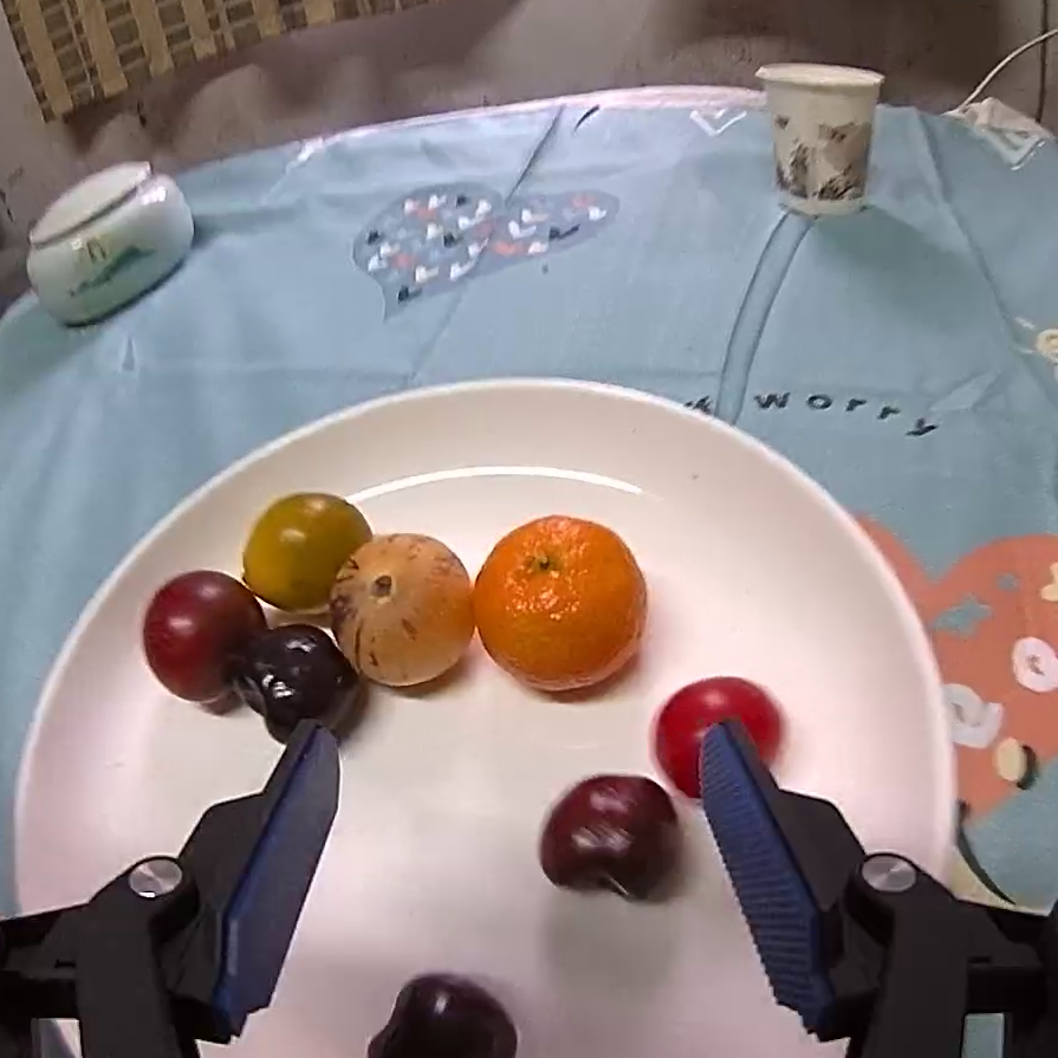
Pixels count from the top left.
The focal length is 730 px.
> quick q: the orange at (563, 590) or the dark fruit at (445, 1049), which is smaller in real life?
1) the dark fruit
2) the orange
1
> Does the dark fruit at (445, 1049) have to move farther from or closer to the camera to get to the paper cup?
1) closer
2) farther
2
> Direction check: does moving the paper cup to the dark fruit at (445, 1049) mean going left or right in the image?
1) left
2) right
1
> In this image, would the orange at (563, 590) be right or left of the paper cup?
1) left
2) right
1
> which direction in depth does the paper cup travel to get to the orange at (563, 590): farther from the camera or closer to it?
1) farther
2) closer
2
> For moving the orange at (563, 590) to the paper cup, state the direction in the image: up or down.
1) up
2) down
1
> Should the orange at (563, 590) go down or up in the frame in order to reach the dark fruit at (445, 1049)?
1) down
2) up
1
